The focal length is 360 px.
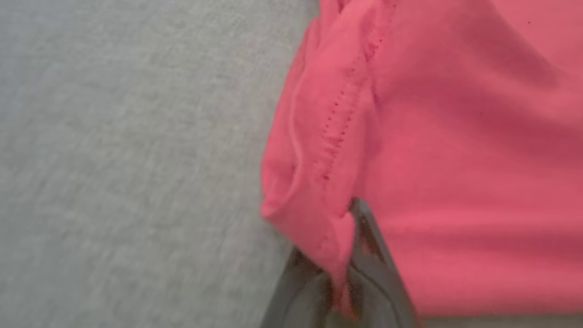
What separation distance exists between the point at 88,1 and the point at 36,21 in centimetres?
2.0

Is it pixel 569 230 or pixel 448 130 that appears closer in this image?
pixel 569 230

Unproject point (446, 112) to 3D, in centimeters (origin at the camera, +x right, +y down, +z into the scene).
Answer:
(5.2, -1.8, 11.8)

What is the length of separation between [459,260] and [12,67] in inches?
6.23

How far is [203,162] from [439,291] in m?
0.08

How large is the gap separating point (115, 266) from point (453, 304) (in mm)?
88

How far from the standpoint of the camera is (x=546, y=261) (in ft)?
0.31

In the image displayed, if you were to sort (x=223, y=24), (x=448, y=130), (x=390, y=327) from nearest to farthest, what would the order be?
(x=390, y=327) → (x=448, y=130) → (x=223, y=24)

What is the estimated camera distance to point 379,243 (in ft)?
0.27

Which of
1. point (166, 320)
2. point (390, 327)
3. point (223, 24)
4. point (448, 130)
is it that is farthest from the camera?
point (223, 24)

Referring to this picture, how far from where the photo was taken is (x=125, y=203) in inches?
4.15

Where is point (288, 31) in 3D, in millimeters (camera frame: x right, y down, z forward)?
(-1, -53, 148)

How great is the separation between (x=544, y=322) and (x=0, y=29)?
0.682ft

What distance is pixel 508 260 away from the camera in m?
0.10

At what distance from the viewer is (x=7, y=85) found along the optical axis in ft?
0.42

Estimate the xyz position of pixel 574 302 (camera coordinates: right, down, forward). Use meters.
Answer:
(0.079, 0.039, 0.089)

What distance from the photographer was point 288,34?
147 mm

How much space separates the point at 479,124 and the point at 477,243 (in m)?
0.04

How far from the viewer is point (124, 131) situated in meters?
0.12

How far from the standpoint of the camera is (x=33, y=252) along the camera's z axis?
0.323ft

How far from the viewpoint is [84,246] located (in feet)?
0.33
